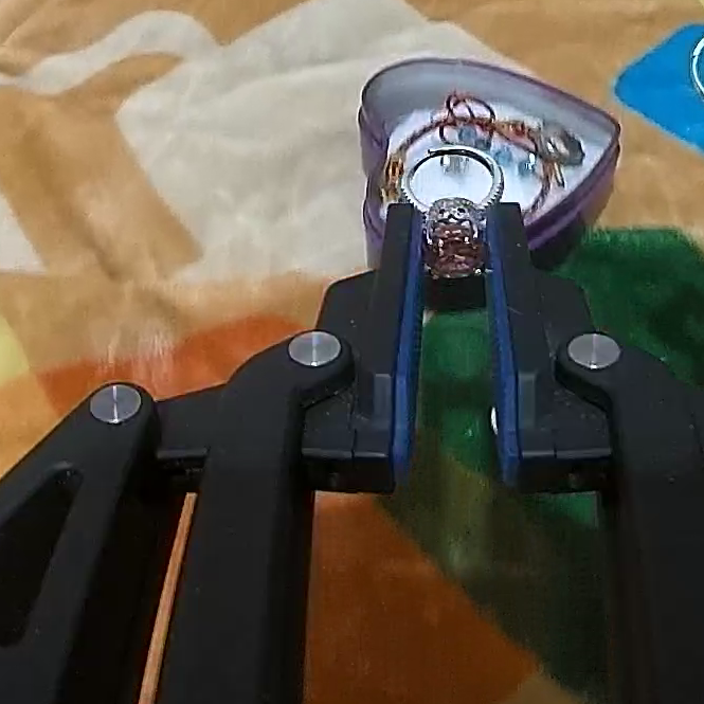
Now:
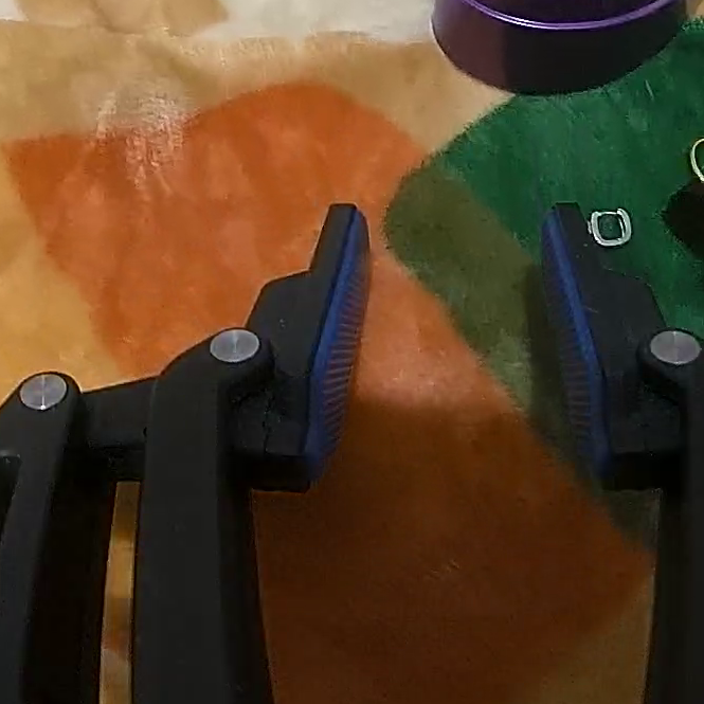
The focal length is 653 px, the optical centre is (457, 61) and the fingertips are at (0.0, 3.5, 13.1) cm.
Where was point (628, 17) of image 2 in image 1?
[527, 246]
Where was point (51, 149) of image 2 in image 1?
[75, 373]
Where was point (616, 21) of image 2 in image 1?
[516, 253]
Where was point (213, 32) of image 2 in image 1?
[190, 271]
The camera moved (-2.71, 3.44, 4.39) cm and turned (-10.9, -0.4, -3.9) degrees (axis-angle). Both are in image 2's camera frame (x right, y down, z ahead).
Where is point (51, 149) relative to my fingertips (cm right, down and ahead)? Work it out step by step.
In image 1: (75, 373)
Lens distortion: too large to triangulate
Estimated depth ≈ 12.1 cm
Right of the camera ≈ -8.8 cm
Down from the camera ≈ 1.9 cm
From the fingertips = (right, down, depth) − fingertips = (-8.8, 1.9, 12.1) − (0.0, 3.5, 13.1) = (-8.8, -1.6, -1.0) cm
Would the fingertips close on that exact spot? no
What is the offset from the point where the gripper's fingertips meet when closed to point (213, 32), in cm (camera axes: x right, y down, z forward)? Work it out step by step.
In image 1: (190, 271)
Lens distortion: too large to triangulate
Estimated depth ≈ 17.6 cm
Right of the camera ≈ -6.9 cm
Down from the camera ≈ -0.8 cm
From the fingertips = (right, down, depth) − fingertips = (-6.9, -0.8, 17.6) − (0.0, 3.5, 13.1) = (-6.9, -4.3, 4.5) cm
Would the fingertips close on that exact spot? no
